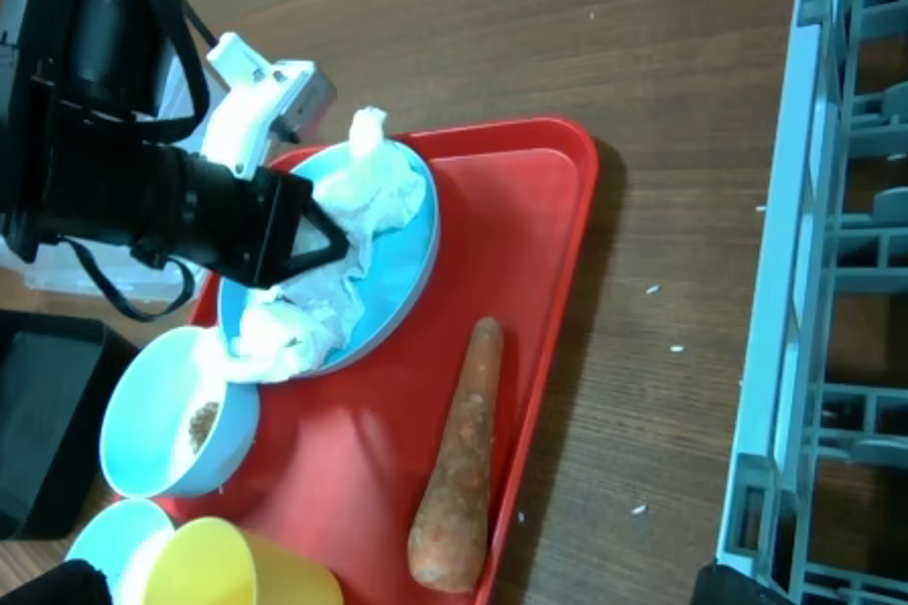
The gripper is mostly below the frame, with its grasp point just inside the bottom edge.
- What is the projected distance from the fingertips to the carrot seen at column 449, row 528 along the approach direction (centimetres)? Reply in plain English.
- Looking down the gripper's axis, the fingertips are behind the carrot seen at column 449, row 528 by 17.1 centimetres.
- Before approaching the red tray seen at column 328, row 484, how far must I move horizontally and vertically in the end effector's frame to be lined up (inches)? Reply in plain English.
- To center the red tray seen at column 328, row 484 on the tool axis, the gripper moves 1.6 inches to the left and 6.4 inches down.
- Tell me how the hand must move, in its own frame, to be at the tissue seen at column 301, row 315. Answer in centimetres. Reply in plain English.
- In the gripper's own frame, the offset from the fingertips to the tissue seen at column 301, row 315 is 5.7 centimetres to the left, 7.0 centimetres down and 29.1 centimetres forward.
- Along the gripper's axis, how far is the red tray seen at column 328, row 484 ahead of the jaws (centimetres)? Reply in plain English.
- In the gripper's forward direction, the gap from the tips to the red tray seen at column 328, row 484 measures 25.3 centimetres.
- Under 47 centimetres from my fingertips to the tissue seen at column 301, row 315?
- Yep
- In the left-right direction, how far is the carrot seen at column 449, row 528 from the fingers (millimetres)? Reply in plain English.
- To be in line with the carrot seen at column 449, row 528, the fingertips should slide 24 millimetres to the right.
